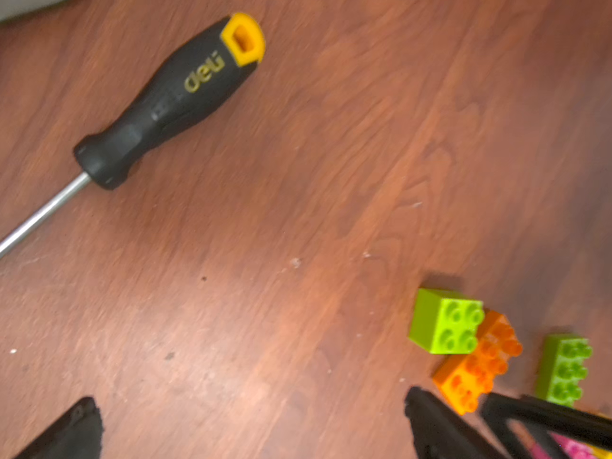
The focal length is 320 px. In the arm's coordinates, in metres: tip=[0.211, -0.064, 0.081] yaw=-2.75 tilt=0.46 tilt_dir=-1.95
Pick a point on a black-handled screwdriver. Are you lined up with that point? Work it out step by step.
Black-handled screwdriver: at (154, 111)
Where the gripper would land: (210, 300)
Gap right in the image ≈ -0.025 m
Gap up in the image ≈ 0.085 m
Image right, in the arm's axes = (cos(yaw), sin(yaw)) = (cos(-2.75), sin(-2.75)) = (-0.924, -0.382)
Image up, in the arm's axes = (-sin(yaw), cos(yaw)) = (0.382, -0.924)
Move = gap right × image right + gap up × image up = -0.025 × (-0.924, -0.382) + 0.085 × (0.382, -0.924) = (0.056, -0.069) m
Target = tip + move = (0.211, -0.064) + (0.056, -0.069) = (0.267, -0.133) m
Length of the move = √(0.056² + (-0.069)²) = 0.089 m
Lined up (within 0.02 m)? 0.089 ≥ 0.02, so no
